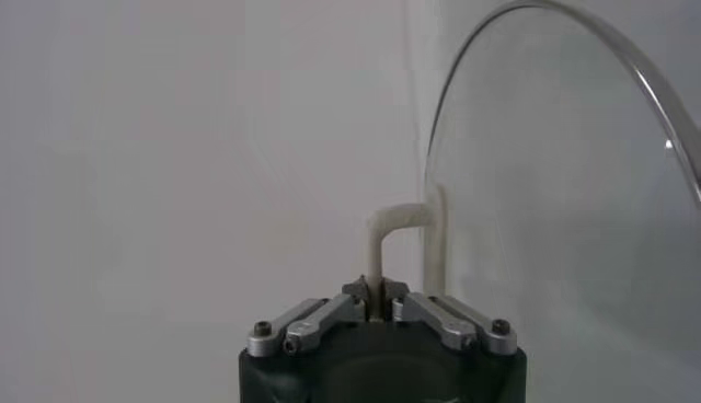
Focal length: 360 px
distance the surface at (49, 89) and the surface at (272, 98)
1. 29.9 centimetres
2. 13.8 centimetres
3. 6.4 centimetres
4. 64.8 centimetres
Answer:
1
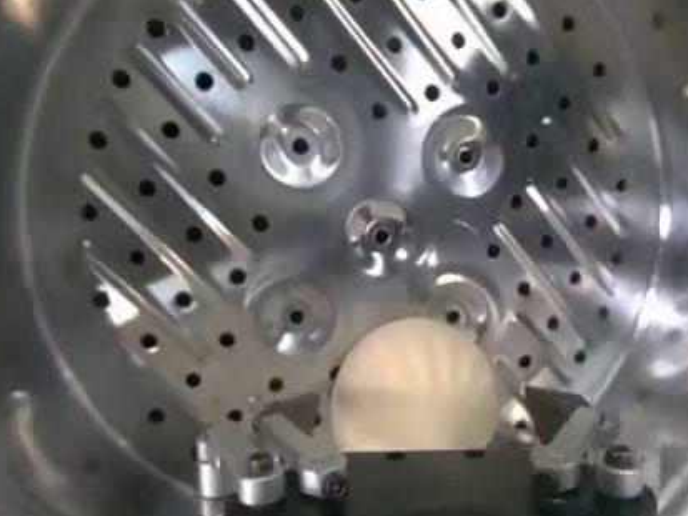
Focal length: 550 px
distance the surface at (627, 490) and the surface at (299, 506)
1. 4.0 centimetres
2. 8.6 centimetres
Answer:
2
